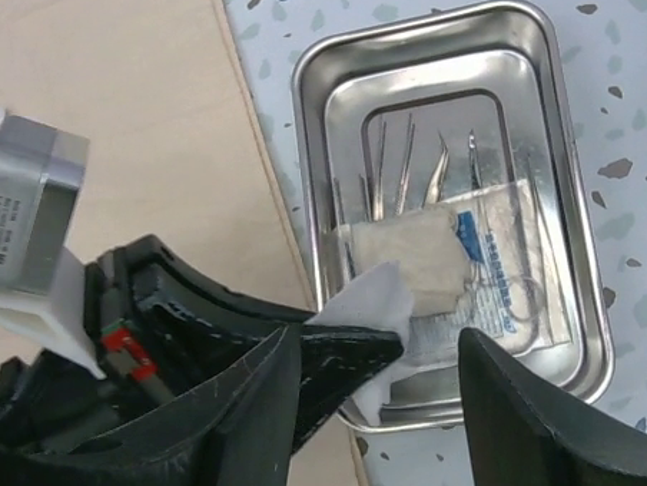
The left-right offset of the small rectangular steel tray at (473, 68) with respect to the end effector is 6.0 cm right.
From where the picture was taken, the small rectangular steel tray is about 37.1 cm away.
